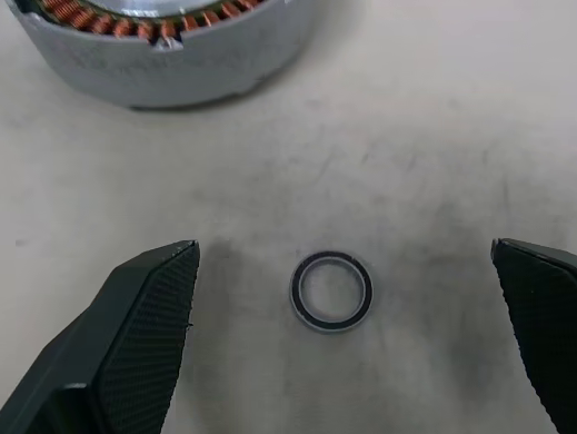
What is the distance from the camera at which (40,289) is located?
0.343ft

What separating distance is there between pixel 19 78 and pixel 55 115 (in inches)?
0.77

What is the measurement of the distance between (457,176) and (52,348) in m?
0.10

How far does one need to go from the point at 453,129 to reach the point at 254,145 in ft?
0.19

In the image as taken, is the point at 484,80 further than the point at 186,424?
Yes

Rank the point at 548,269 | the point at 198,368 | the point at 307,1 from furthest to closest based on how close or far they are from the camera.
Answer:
the point at 307,1 → the point at 198,368 → the point at 548,269

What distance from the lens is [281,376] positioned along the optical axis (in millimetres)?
99

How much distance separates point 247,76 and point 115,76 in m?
0.04

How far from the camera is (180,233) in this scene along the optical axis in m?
0.11

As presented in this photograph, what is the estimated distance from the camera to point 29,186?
0.12 metres

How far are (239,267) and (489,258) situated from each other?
0.06 meters

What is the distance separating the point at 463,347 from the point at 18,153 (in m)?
0.13

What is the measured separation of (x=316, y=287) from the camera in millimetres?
107

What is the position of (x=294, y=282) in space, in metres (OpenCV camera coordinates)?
(0.001, 0.016, 0.108)

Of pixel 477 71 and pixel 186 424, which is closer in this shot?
pixel 186 424

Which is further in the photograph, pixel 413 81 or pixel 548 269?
pixel 413 81

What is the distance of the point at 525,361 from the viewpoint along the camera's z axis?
84 mm

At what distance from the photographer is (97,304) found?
6.6 cm

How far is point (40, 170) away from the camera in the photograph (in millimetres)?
118

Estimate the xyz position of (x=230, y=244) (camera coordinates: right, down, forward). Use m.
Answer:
(-0.015, 0.007, 0.111)

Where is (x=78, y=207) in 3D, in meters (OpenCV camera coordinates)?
(-0.054, -0.002, 0.114)

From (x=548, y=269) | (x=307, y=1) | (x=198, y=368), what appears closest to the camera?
(x=548, y=269)

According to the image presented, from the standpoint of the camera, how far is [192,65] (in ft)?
0.38
